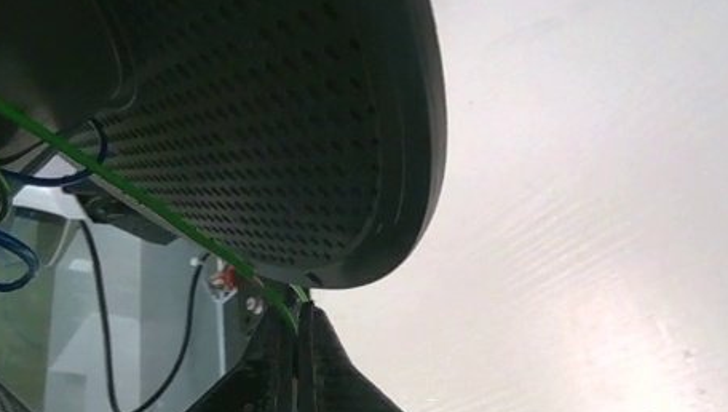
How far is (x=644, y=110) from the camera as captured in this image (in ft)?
0.990

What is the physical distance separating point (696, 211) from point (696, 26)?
77 mm

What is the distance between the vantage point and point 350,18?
7.8cm

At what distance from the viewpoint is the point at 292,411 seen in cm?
8.7

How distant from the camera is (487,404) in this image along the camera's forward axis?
12.96 inches

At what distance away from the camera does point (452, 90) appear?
0.406m

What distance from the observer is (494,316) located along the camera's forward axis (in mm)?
339

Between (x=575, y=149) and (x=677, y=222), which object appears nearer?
(x=677, y=222)

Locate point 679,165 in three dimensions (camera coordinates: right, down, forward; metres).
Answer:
(0.123, -0.016, 0.282)

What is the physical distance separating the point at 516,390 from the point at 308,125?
24.9cm

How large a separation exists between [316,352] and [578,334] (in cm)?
21.6

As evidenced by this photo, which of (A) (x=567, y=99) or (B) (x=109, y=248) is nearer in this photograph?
(A) (x=567, y=99)

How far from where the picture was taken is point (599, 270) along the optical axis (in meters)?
0.299

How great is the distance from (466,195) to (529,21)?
0.312 feet

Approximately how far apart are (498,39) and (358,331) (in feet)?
0.617

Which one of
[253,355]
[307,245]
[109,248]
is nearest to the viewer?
[253,355]

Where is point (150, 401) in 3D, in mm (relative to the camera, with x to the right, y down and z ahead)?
(-210, 192, 651)

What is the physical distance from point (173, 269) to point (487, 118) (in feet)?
1.391

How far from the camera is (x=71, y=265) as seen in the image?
2.903ft

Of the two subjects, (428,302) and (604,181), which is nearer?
(604,181)

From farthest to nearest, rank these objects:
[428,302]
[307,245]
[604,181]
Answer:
[428,302] > [604,181] > [307,245]

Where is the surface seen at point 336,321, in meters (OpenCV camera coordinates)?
(-0.019, 0.076, 0.445)

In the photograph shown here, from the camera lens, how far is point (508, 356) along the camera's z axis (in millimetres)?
326
